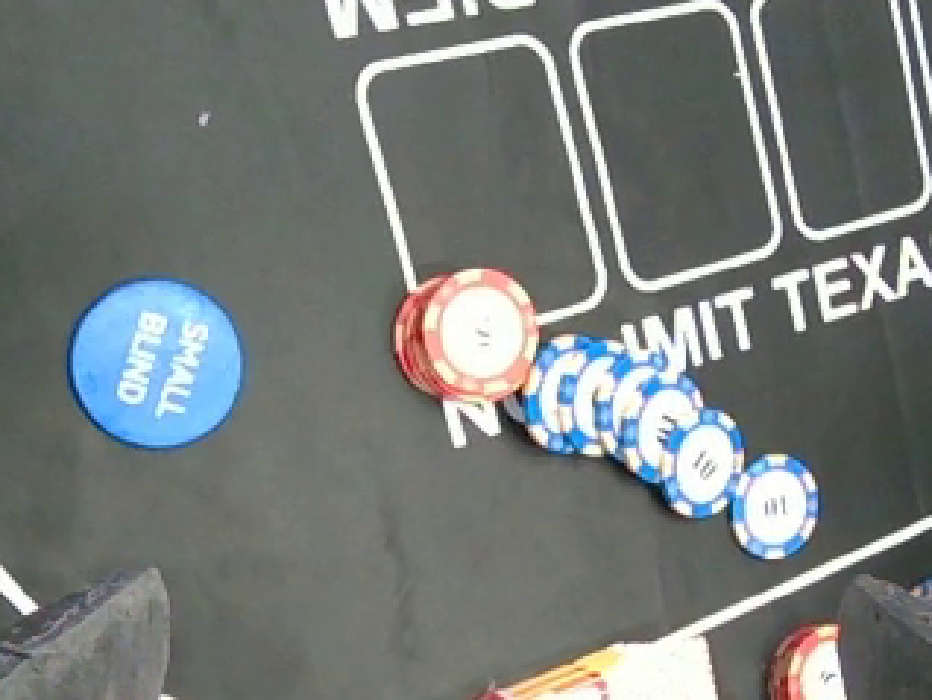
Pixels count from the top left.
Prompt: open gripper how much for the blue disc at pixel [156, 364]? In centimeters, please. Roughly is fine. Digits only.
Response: 5

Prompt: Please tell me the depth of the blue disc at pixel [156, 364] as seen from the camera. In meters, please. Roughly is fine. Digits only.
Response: 0.34

